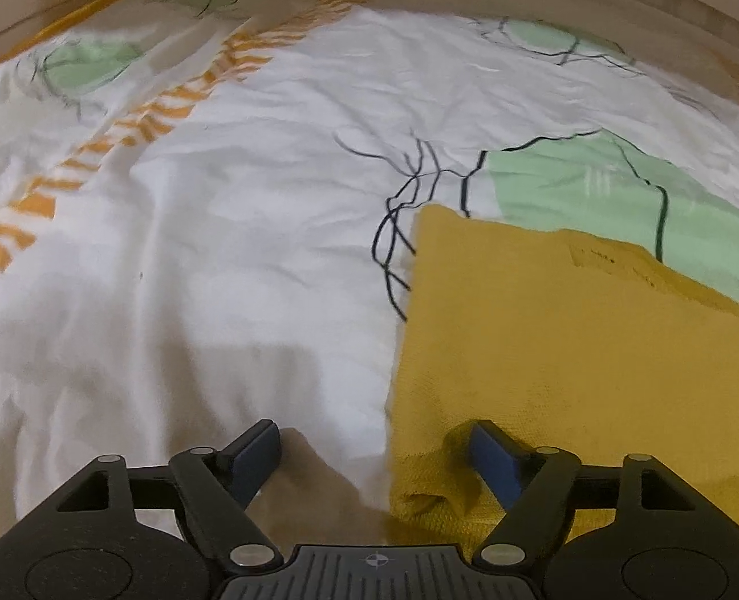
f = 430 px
Is the surface at x=153, y=408 further away from the camera than the patterned bedsheet at x=244, y=192? Yes or no?
Answer:
no
Tell me: the surface at x=394, y=340 or the surface at x=629, y=504, which is nearer the camera?
Answer:
the surface at x=629, y=504
Depth to the surface at x=698, y=568, please. (in cm)
Answer:
4.3 cm
Of the two, the surface at x=661, y=162 and the surface at x=449, y=27, which is closest to the camera?
Answer:
the surface at x=661, y=162
How far away does the surface at x=130, y=207 sit from the point where this was shot in cm?
Answer:
22.5 cm
Roughly how far is the patterned bedsheet at x=244, y=192 from the surface at x=698, y=568 in the actual scene in cm?
Answer:
25.4 cm
